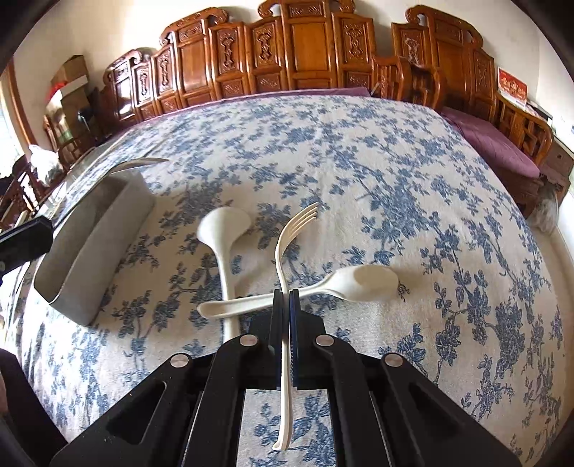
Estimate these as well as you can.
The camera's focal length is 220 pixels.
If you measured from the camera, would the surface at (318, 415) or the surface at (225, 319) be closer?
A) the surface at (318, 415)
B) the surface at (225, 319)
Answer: A) the surface at (318, 415)
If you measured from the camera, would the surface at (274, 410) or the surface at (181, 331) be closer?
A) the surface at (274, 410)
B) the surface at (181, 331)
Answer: A) the surface at (274, 410)
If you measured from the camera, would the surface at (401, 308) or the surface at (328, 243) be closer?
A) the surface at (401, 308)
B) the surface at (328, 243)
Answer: A) the surface at (401, 308)
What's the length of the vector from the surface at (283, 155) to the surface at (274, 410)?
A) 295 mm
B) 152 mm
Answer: A) 295 mm
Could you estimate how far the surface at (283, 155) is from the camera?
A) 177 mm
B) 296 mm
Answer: B) 296 mm
